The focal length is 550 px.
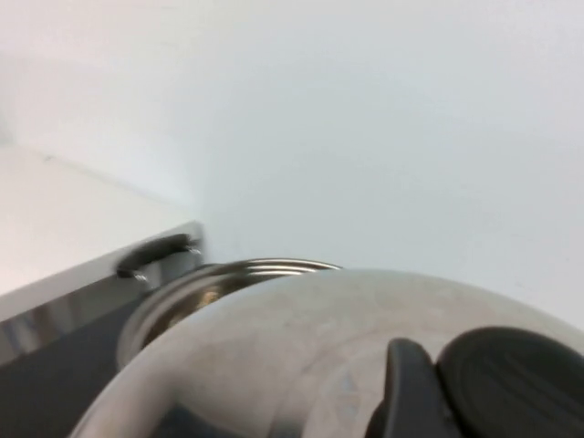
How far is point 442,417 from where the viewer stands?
0.084 metres

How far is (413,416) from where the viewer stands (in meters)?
0.084

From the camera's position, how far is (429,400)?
89 mm

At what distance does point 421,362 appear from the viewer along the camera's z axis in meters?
0.102

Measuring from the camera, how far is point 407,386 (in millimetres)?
93
